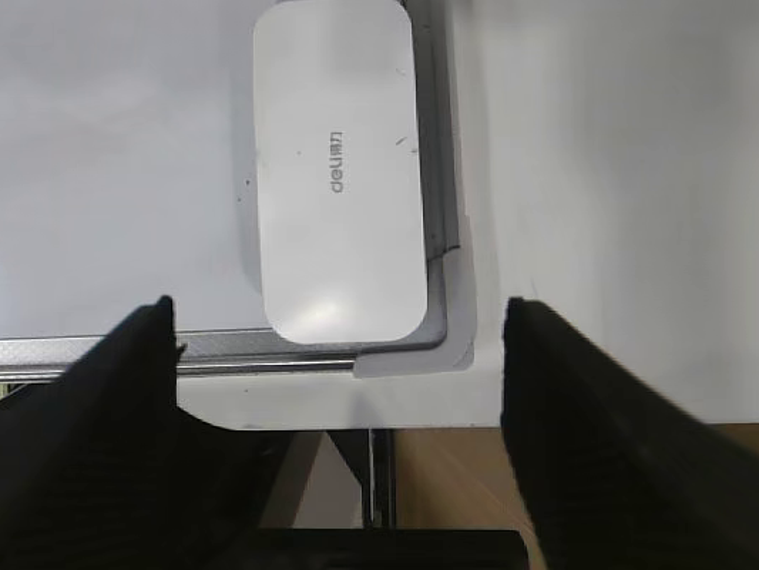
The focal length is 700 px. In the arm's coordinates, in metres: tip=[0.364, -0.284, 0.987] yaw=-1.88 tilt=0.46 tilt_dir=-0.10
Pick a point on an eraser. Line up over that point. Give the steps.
Eraser: pixel (339, 214)
Where the gripper would land: (367, 276)
Error right in the image ≈ -0.010 m
Error up in the image ≈ 0.023 m
Image right, in the arm's axes = (cos(yaw), sin(yaw)) = (cos(-1.88), sin(-1.88)) = (-0.304, -0.953)
Image up, in the arm's axes = (-sin(yaw), cos(yaw)) = (0.953, -0.304)
Move = error right × image right + error up × image up = -0.010 × (-0.304, -0.953) + 0.023 × (0.953, -0.304) = (0.025, 0.003) m
Target = tip + move = (0.364, -0.284) + (0.025, 0.003) = (0.389, -0.281) m
Length of the move = √(0.025² + 0.003²) = 0.025 m
Lined up already (within 0.02 m)? 0.025 ≥ 0.02, so no
